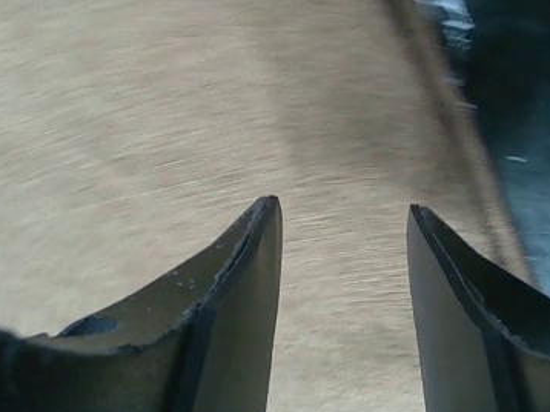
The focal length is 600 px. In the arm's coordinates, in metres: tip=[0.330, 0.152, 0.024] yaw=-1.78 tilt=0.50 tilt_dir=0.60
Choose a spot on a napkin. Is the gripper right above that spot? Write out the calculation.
Napkin: at (125, 28)
Going straight down, the gripper lands at: (364, 180)
Gap right in the picture ≈ -0.070 m
Gap up in the picture ≈ 0.036 m
Picture right, in the arm's axes = (cos(yaw), sin(yaw)) = (cos(-1.78), sin(-1.78)) = (-0.208, -0.978)
Picture up, in the arm's axes = (-sin(yaw), cos(yaw)) = (0.978, -0.208)
Move = gap right * picture right + gap up * picture up = -0.070 * (-0.208, -0.978) + 0.036 * (0.978, -0.208) = (0.050, 0.061) m
Target = tip + move = (0.330, 0.152) + (0.050, 0.061) = (0.380, 0.213) m
Distance to move = sqrt(0.050^2 + 0.061^2) = 0.079 m
Lined up (within 0.02 m)? 0.079 >= 0.02, so no
